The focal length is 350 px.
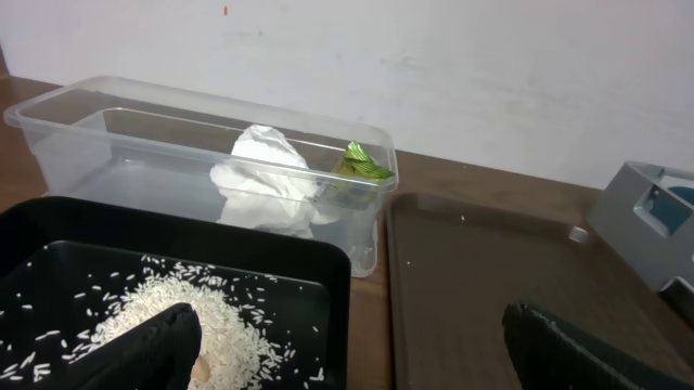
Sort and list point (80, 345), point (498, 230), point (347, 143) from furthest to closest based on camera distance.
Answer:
point (498, 230), point (347, 143), point (80, 345)

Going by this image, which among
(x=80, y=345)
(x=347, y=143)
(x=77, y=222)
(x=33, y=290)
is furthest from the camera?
(x=347, y=143)

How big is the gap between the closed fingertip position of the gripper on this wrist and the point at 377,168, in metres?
0.204

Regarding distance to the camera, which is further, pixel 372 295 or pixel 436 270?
pixel 436 270

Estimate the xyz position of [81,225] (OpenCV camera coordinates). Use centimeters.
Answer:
(-23.5, 2.6, 30.6)

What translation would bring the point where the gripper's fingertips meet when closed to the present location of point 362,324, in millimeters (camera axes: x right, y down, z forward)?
(12, 74, 200)

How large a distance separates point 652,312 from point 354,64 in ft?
1.630

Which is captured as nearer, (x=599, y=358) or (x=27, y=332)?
(x=599, y=358)

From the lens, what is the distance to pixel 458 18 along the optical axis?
52.1 cm

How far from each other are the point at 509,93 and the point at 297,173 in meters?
0.446

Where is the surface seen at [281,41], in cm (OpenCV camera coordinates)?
(-10.6, -23.9, 54.4)

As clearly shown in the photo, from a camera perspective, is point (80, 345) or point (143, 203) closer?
point (80, 345)

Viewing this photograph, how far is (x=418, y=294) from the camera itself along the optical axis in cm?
33.7

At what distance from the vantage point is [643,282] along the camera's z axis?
42.0 centimetres

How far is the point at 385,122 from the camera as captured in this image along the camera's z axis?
606mm

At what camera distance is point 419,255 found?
387 mm

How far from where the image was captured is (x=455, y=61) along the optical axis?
551 millimetres

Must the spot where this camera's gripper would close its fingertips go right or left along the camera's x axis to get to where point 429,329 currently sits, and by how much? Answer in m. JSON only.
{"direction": "right", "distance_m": 0.070}

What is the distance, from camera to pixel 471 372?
0.276m

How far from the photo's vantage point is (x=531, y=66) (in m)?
0.552

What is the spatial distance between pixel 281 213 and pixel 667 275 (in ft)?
1.450

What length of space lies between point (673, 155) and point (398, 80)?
1.685 ft

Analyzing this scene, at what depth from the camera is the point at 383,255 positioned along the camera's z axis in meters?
0.377

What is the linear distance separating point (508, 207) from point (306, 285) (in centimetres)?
34.8

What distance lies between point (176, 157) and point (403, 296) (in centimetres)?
23.2

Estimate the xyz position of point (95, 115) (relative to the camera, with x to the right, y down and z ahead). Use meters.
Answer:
(-0.269, -0.086, 0.371)

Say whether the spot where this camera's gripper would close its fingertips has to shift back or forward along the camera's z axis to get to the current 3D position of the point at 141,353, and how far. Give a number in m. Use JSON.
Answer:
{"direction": "back", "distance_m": 0.022}
